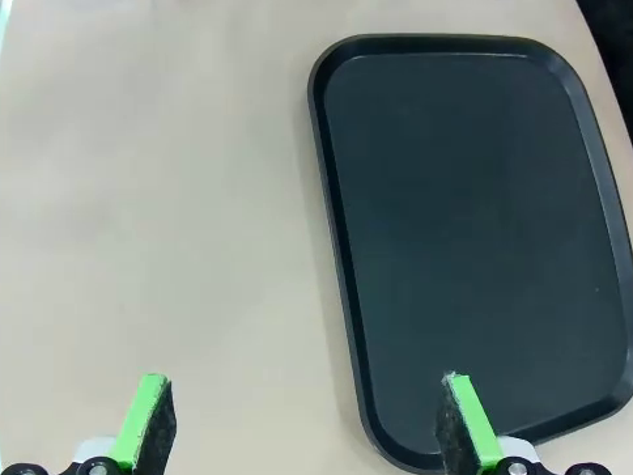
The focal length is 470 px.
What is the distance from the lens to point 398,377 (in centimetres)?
32.5

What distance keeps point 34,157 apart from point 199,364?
0.702 ft

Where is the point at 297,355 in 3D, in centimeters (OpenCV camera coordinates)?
(-1.3, 8.2, 32.5)

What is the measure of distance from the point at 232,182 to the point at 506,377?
10.11 inches

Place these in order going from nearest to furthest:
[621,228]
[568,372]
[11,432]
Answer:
[11,432] < [568,372] < [621,228]

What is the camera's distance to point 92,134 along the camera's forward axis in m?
0.34

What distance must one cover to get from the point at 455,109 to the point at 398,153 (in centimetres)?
7.0

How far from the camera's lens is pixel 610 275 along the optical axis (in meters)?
0.36

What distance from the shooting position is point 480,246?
35.3cm

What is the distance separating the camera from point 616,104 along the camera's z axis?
0.41 m

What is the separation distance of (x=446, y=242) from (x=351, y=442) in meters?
0.16

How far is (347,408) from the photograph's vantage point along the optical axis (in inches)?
12.61

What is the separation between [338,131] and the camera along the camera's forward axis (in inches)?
14.21

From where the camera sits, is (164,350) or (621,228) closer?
(164,350)

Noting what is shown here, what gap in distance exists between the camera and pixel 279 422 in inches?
12.33

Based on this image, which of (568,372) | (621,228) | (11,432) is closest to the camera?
(11,432)

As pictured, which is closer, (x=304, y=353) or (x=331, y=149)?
(x=304, y=353)

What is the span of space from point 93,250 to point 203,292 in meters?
0.09

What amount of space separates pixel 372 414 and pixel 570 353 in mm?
176

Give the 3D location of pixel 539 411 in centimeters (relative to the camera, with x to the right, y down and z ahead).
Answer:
(17.8, 13.7, 33.0)

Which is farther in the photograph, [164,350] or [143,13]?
[143,13]

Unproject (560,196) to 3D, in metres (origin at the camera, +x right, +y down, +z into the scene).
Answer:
(0.211, -0.036, 0.372)

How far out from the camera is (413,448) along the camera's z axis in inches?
12.40
